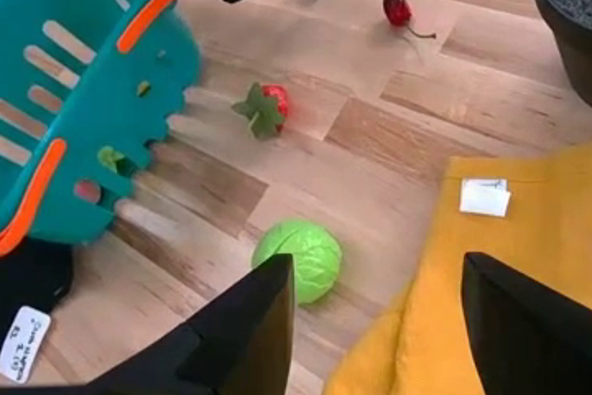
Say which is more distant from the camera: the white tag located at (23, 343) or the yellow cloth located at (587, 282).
The white tag
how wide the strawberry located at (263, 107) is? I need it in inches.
1.3 in
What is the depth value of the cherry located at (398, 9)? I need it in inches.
14.9 in
